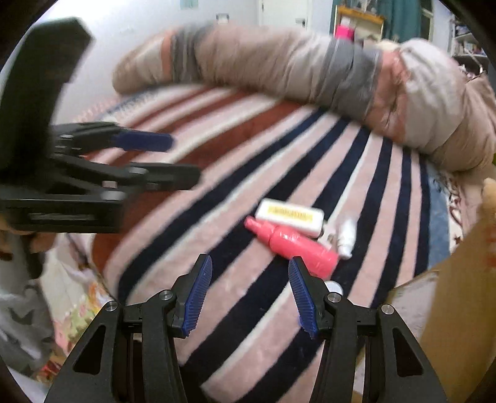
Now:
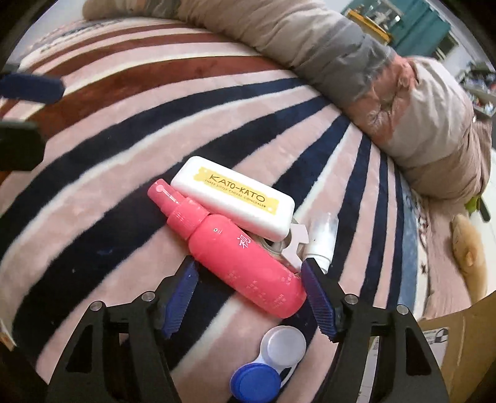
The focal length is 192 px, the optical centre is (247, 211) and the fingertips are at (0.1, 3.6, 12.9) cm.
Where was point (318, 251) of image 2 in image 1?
[343, 241]
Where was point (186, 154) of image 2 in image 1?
[259, 198]
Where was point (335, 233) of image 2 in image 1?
[356, 226]
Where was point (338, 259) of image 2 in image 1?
[364, 242]
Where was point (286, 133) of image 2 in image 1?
[317, 167]
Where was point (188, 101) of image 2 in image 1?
[249, 163]
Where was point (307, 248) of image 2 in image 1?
[336, 238]
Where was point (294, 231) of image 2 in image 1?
[325, 230]
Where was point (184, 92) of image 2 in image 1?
[244, 156]
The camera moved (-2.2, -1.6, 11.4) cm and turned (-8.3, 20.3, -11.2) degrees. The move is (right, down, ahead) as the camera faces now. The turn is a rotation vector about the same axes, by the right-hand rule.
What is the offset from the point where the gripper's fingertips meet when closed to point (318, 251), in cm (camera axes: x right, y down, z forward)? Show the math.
In image 1: (343, 241)
Lens distortion: too large to triangulate
Estimated depth ≈ 13.5 cm
Right of the camera ≈ 5.3 cm
Down from the camera ≈ 3.0 cm
Offset = (right, down, depth) − fingertips = (5.3, 3.0, 13.5) − (0.1, 3.6, 12.9) = (5.2, -0.6, 0.6) cm
Between the fingers? no
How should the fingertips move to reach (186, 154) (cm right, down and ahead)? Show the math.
In image 1: (259, 198)
Lens distortion: too large to triangulate
Estimated depth ≈ 14.4 cm
Right of the camera ≈ -4.9 cm
Down from the camera ≈ -4.6 cm
Offset = (right, down, depth) − fingertips = (-4.9, -4.6, 14.4) − (0.1, 3.6, 12.9) = (-5.0, -8.2, 1.5) cm
Between the fingers? no
